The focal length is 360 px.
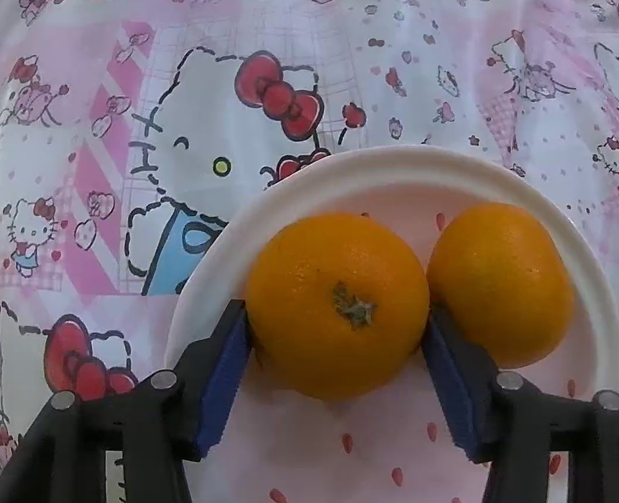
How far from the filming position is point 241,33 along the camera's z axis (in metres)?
0.180

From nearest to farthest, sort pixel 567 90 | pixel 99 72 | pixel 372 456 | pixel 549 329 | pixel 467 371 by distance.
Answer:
pixel 467 371 → pixel 549 329 → pixel 372 456 → pixel 99 72 → pixel 567 90

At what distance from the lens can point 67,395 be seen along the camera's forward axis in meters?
0.069

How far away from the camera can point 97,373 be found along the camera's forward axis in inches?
4.59

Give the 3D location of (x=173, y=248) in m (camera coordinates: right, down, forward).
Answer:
(-0.057, -0.001, 0.145)

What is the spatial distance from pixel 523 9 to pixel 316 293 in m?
0.261

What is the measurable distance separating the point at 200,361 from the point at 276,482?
0.072m

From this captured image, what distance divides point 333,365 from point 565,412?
0.063 metres

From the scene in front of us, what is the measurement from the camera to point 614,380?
0.389 ft

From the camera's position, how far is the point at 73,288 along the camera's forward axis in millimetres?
126

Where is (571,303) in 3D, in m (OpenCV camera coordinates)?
(0.094, 0.021, 0.106)

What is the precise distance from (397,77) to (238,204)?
10.4 centimetres

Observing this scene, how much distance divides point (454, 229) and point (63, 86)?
0.207 meters

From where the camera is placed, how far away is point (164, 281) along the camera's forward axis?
0.140 metres

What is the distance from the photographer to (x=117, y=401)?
7.4 cm

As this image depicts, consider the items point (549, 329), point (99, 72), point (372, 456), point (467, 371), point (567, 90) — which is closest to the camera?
point (467, 371)

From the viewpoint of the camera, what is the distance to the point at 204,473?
107mm

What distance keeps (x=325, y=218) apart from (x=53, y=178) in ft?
0.427

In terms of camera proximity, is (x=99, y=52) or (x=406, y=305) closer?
(x=406, y=305)

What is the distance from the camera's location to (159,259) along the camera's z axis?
0.467 feet

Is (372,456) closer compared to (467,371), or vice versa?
(467,371)

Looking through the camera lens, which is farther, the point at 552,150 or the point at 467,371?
the point at 552,150

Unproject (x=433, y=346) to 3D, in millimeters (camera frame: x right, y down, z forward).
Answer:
(37, 29, 101)
